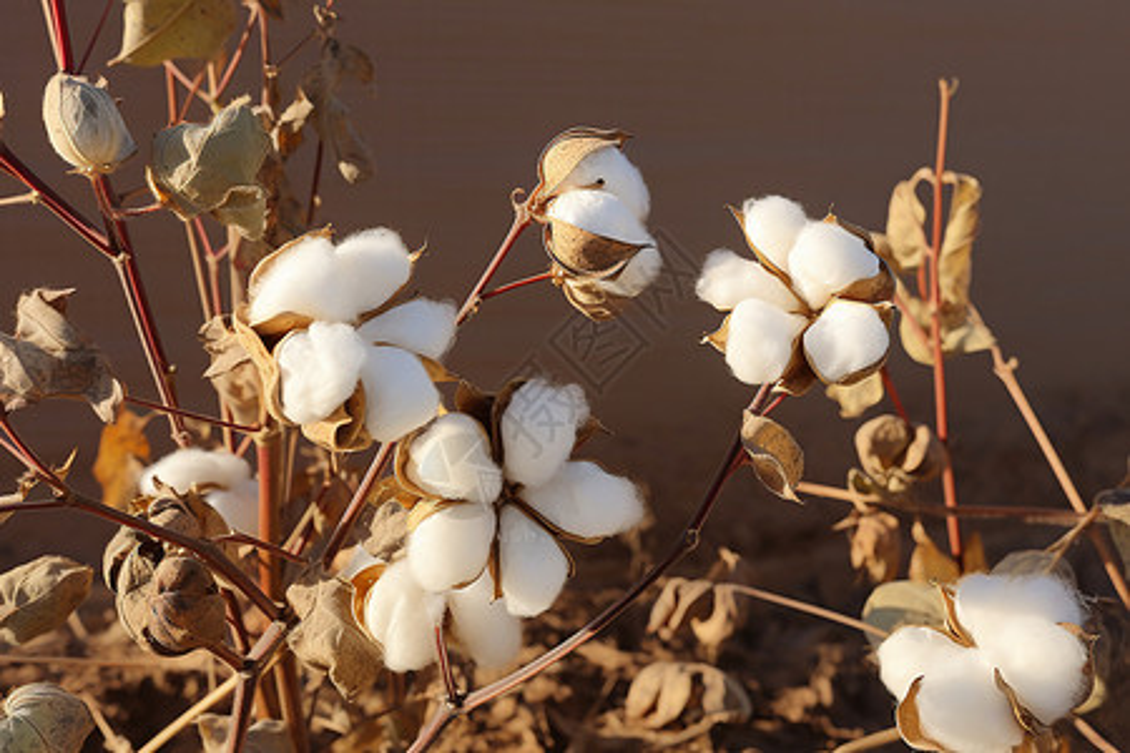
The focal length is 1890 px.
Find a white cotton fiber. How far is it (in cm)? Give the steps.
Pixel: (588, 500)
Endpoints: (523, 493), (641, 508)
Apparent size = √((641 − 523)² + (508 − 493)²) = 119 px
Actual size ≈ 4.2 cm
Depth = focal length × actual size / apparent size = 1890 × 4.2 / 119 = 66.7 cm
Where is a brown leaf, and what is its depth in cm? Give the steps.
Pixel: (772, 455)
Endpoints: (749, 412), (799, 500)
Apparent size = √((799 − 749)² + (500 − 412)²) = 101 px
Actual size ≈ 3.7 cm
Depth = focal length × actual size / apparent size = 1890 × 3.7 / 101 = 69.2 cm
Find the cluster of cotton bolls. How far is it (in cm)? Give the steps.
Pixel: (495, 525)
Endpoints: (392, 668), (583, 397)
Apparent size = √((583 − 392)² + (668 − 397)²) = 332 px
Actual size ≈ 11.6 cm
Depth = focal length × actual size / apparent size = 1890 × 11.6 / 332 = 66.0 cm
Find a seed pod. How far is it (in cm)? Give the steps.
Pixel: (86, 124)
Endpoints: (51, 79), (116, 169)
Apparent size = √((116 − 51)² + (169 − 79)²) = 111 px
Actual size ≈ 4.1 cm
Depth = focal length × actual size / apparent size = 1890 × 4.1 / 111 = 69.8 cm
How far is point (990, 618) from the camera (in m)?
0.753
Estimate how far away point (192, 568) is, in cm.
67.6
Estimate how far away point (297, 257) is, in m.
0.638
